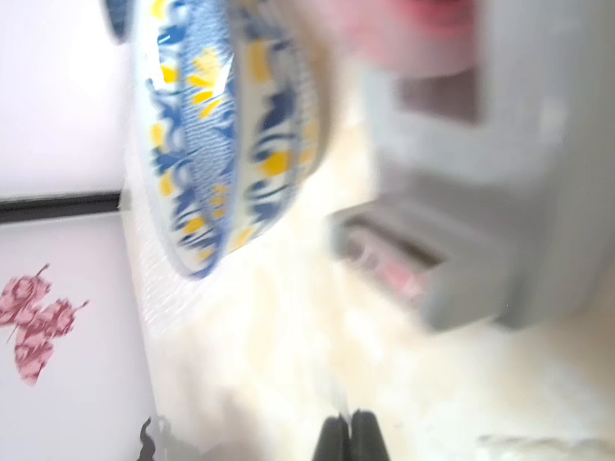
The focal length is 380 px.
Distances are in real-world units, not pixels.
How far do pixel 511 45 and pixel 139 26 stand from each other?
18.5cm

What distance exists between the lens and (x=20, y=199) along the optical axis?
0.768 meters

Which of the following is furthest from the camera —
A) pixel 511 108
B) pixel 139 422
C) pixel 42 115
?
pixel 139 422

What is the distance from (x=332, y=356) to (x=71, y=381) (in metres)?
0.731

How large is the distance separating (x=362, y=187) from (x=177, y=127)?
0.111m

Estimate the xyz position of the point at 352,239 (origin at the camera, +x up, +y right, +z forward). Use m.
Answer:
(-0.002, 0.011, 0.087)

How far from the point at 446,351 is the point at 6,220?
858 millimetres

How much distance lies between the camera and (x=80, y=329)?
2.519 feet

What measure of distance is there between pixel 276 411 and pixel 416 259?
0.213 meters

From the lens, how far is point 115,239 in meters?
0.837

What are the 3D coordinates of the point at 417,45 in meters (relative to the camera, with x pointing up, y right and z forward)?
(0.029, 0.019, 0.062)

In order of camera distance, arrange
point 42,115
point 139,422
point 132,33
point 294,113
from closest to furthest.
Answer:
point 294,113
point 132,33
point 42,115
point 139,422

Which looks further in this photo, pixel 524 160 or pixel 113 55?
pixel 113 55

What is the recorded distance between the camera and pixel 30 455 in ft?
2.262

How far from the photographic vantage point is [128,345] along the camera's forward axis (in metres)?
0.791

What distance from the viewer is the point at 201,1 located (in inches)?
6.64

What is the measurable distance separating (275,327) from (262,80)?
15.8 centimetres

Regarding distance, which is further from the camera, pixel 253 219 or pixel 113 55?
pixel 113 55

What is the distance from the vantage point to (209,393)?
15.40 inches

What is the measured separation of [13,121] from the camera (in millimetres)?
576

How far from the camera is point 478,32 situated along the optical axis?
0.057m

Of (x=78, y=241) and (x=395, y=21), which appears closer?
(x=395, y=21)

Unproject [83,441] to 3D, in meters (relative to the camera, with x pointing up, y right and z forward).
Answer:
(-0.346, -0.386, 0.722)
